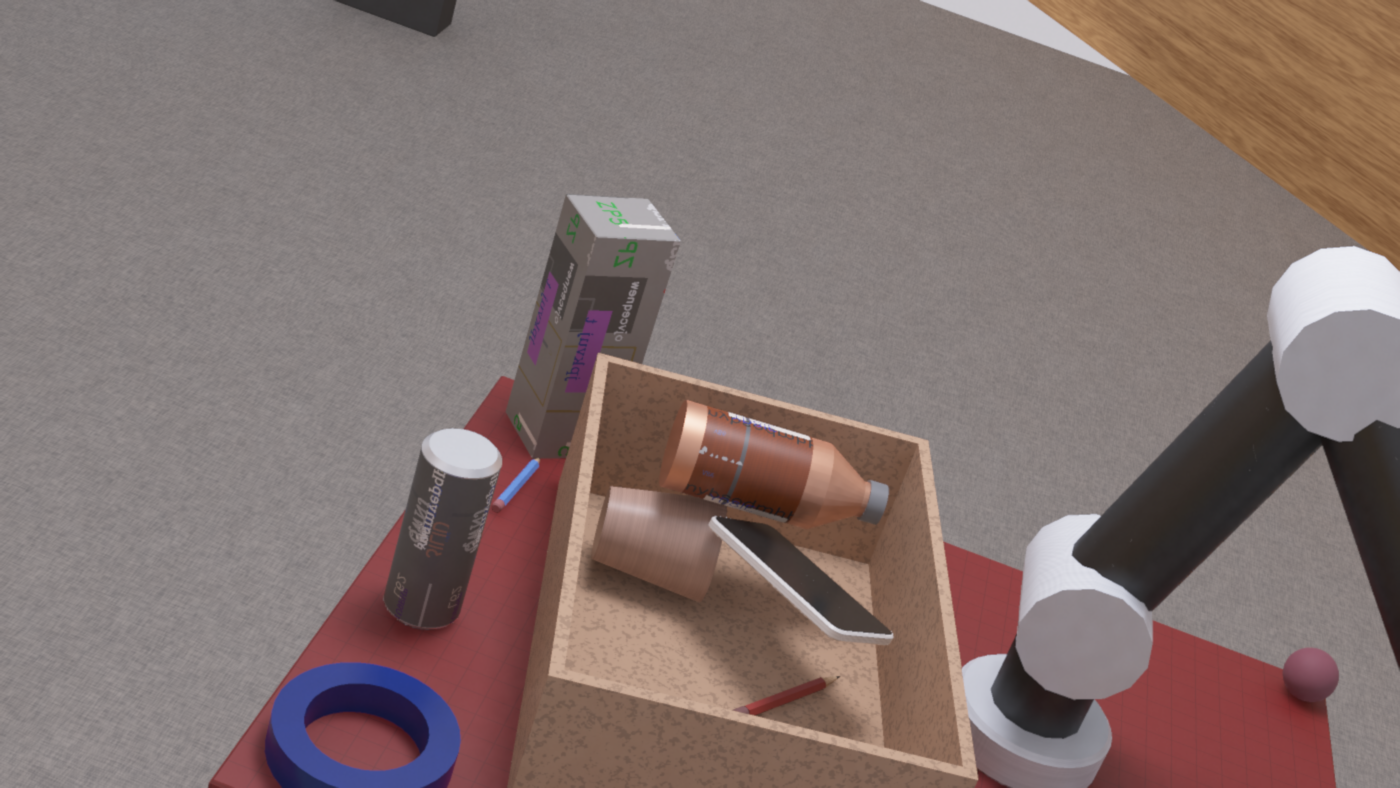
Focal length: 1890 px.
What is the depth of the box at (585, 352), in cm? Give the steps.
True size ≈ 21.4 cm
Endpoints: (556, 458), (628, 198)
Apparent size = √((628 − 556)² + (458 − 198)²) = 270 px
Depth = focal length × true size ÷ apparent size = 1890 × 21.4 ÷ 270 = 149.8 cm
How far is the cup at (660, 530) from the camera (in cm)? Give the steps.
True size ≈ 6.5 cm
Endpoints: (646, 580), (671, 493)
Apparent size = √((671 − 646)² + (580 − 493)²) = 91 px
Depth = focal length × true size ÷ apparent size = 1890 × 6.5 ÷ 91 = 135.0 cm
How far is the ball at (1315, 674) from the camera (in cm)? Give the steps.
True size ≈ 4.1 cm
Endpoints: (1283, 674), (1338, 674)
Apparent size = 1338 − 1283 = 55 px
Depth = focal length × true size ÷ apparent size = 1890 × 4.1 ÷ 55 = 140.9 cm
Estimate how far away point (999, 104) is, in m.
4.95
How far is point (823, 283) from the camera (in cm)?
372.7
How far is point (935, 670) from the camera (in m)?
1.22
